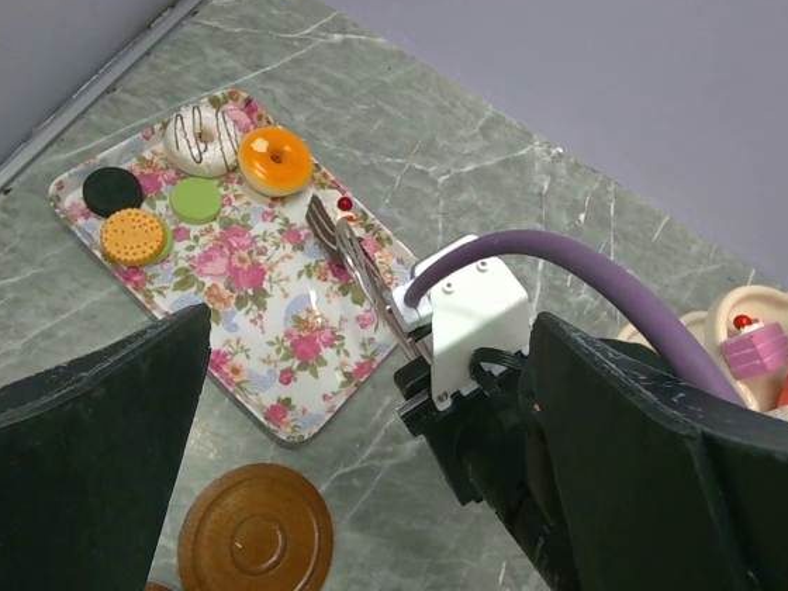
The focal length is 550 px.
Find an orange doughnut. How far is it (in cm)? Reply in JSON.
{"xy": [275, 158], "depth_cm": 51.9}
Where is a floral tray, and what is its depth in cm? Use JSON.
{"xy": [300, 337], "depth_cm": 47.6}
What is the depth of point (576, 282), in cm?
62.5
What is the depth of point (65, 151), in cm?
47.6
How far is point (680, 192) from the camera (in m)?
0.714
